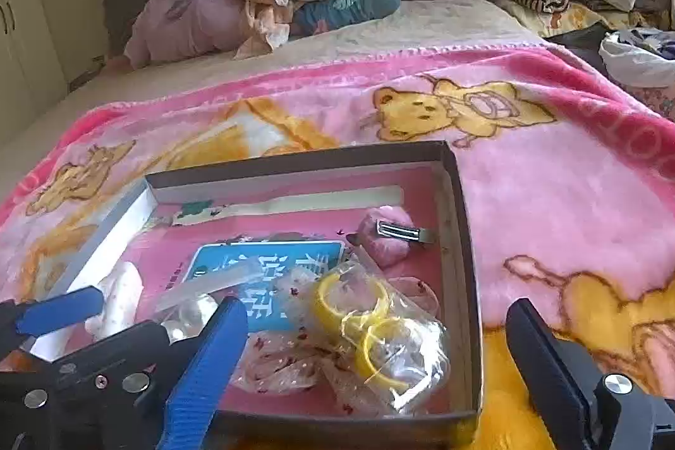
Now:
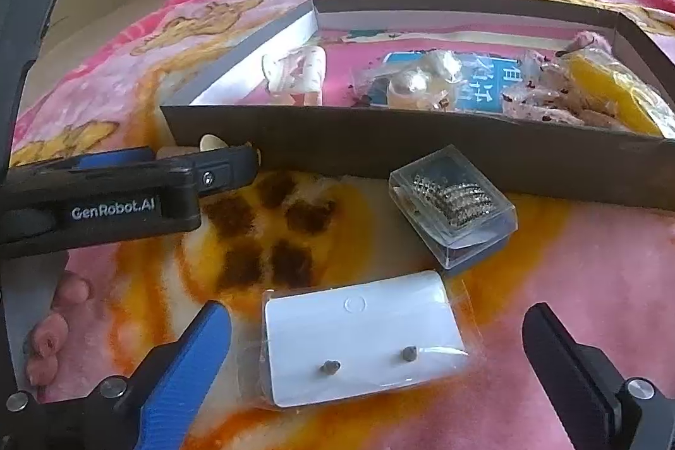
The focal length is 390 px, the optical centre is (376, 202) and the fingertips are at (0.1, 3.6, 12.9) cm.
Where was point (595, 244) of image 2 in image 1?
out of view
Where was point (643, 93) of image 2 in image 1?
[387, 331]
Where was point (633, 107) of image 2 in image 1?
[364, 360]
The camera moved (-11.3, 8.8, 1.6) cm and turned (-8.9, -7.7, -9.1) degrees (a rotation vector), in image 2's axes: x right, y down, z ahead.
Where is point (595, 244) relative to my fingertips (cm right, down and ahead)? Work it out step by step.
Same point in image 1: out of view, so can't triangulate
Depth by eye ≈ 14.1 cm
Right of the camera ≈ 9.0 cm
Down from the camera ≈ 1.8 cm
Offset = (right, down, depth) - fingertips = (9.0, 1.8, 14.1) - (0.1, 3.6, 12.9) = (8.9, -1.8, 1.2) cm
Between the fingers? no
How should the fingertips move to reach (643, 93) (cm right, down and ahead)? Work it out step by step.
Same point in image 1: (387, 331)
Lens distortion: too large to triangulate
Depth by eye ≈ 15.3 cm
Right of the camera ≈ 13.2 cm
Down from the camera ≈ -5.3 cm
Offset = (right, down, depth) - fingertips = (13.2, -5.3, 15.3) - (0.1, 3.6, 12.9) = (13.1, -8.9, 2.4) cm
Between the fingers? no
